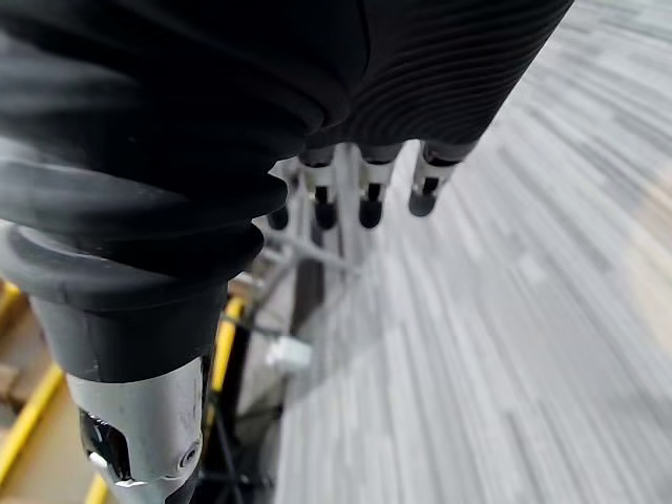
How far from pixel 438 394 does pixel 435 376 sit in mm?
47

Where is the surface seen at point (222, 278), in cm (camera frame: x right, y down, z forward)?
(-2.1, 0.3, 6.4)

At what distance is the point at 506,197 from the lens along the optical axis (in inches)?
33.98

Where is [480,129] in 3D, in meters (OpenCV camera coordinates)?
(0.044, -0.039, 0.093)

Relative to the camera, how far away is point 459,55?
63mm

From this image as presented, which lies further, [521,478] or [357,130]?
[521,478]

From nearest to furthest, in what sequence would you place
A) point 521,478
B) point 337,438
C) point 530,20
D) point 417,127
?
1. point 530,20
2. point 417,127
3. point 521,478
4. point 337,438

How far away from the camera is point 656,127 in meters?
0.61

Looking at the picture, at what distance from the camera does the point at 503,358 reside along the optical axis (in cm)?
70.9

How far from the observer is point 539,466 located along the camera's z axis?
22.39 inches

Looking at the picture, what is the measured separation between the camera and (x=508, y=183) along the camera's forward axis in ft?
2.88

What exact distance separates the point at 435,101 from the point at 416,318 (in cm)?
96.7

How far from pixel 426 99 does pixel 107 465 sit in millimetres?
109

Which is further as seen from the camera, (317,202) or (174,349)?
(317,202)

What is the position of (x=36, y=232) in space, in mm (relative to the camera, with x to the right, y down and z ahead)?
(-47, -5, 51)

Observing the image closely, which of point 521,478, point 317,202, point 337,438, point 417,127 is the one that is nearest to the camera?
point 417,127

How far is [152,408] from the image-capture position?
66 millimetres

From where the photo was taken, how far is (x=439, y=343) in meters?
0.88

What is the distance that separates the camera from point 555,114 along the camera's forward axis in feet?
2.71

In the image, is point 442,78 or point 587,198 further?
point 587,198

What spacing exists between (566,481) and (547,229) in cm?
50.0

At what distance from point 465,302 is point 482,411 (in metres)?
0.27

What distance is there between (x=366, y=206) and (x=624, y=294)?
2.120 ft
